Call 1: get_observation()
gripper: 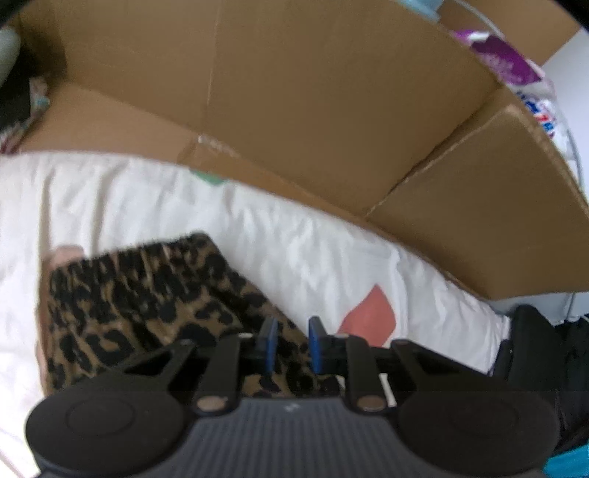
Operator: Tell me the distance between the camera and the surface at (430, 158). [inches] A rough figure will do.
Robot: Roughly 7 inches.
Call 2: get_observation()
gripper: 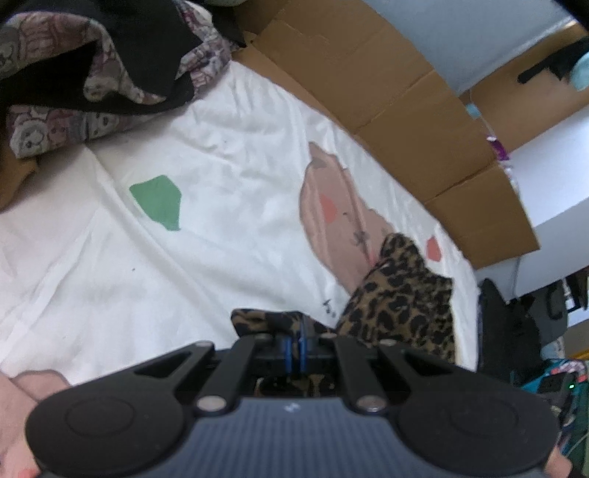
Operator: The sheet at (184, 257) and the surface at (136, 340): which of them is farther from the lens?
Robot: The more distant is the sheet at (184, 257).
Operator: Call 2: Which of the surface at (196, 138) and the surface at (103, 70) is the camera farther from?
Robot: Probably the surface at (196, 138).
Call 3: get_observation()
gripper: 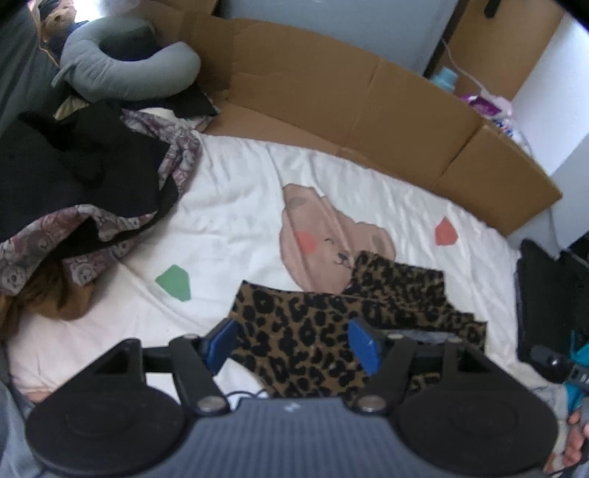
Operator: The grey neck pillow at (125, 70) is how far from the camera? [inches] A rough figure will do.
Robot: It's roughly 11 inches from the lens.
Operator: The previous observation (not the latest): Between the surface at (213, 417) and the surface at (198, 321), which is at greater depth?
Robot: The surface at (198, 321) is the more distant one.
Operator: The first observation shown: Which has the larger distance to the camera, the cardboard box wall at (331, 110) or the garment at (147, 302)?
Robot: The cardboard box wall is the farther one.
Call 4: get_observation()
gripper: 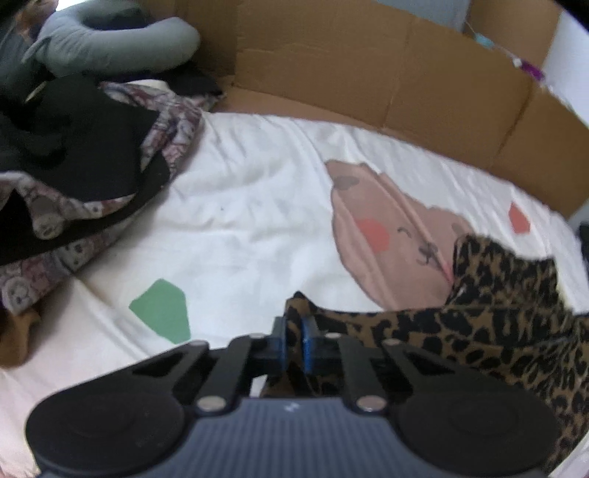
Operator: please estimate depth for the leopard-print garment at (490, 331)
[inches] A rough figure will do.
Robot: It's 5 inches away.
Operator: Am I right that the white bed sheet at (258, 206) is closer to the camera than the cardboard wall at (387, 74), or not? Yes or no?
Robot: yes
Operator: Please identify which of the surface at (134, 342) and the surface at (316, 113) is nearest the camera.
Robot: It looks like the surface at (134, 342) is nearer.
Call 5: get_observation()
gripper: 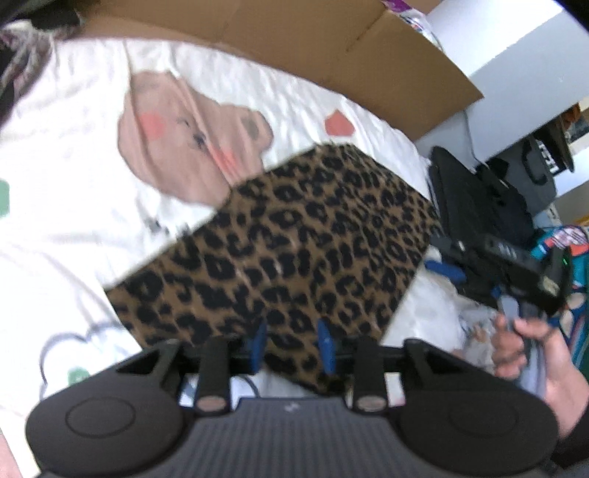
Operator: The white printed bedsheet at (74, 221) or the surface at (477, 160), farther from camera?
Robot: The surface at (477, 160).
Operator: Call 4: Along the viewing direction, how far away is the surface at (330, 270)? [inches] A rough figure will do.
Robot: 8 inches or so.
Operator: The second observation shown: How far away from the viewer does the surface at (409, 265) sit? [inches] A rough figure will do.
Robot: I'd estimate 10 inches.
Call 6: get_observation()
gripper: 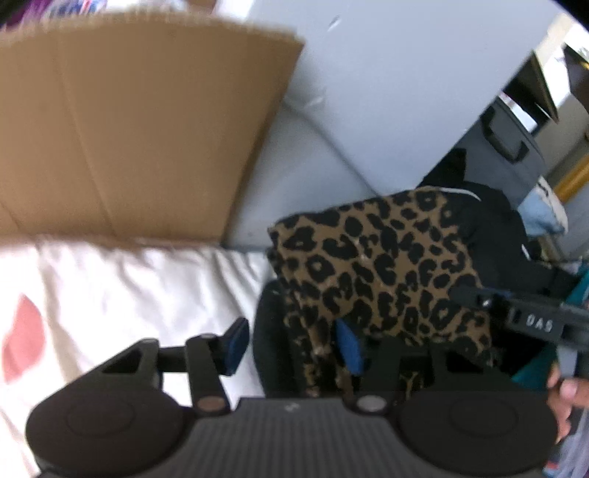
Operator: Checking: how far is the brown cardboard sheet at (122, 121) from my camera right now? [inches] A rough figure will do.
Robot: Somewhere near 5 inches.
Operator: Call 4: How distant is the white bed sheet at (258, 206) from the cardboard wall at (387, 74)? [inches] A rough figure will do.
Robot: Estimated: 12 inches.
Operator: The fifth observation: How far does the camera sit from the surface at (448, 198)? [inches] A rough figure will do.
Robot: Approximately 16 inches.
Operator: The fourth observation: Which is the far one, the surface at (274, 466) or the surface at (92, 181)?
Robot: That would be the surface at (92, 181).
